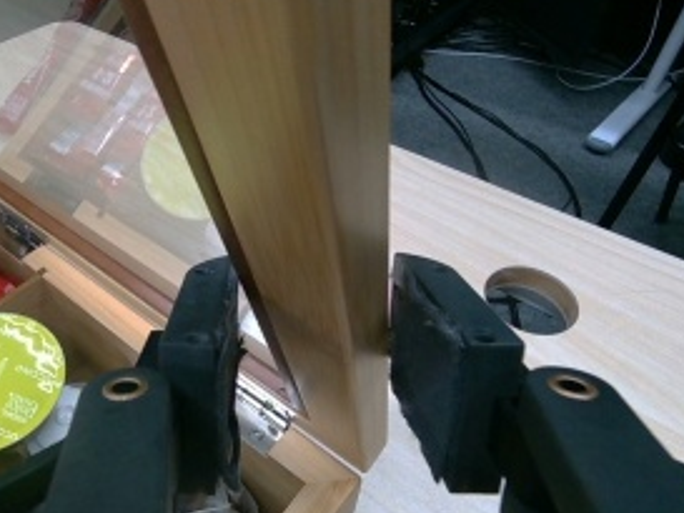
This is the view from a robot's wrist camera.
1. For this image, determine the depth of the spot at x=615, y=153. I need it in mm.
1581 millimetres.
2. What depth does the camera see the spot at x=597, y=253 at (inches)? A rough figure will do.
14 inches.
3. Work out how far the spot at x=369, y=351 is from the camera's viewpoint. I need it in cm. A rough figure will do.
10 centimetres.
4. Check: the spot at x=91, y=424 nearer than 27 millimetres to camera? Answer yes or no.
No.
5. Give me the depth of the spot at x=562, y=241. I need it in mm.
360 millimetres.
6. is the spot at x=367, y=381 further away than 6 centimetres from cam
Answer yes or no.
Yes.
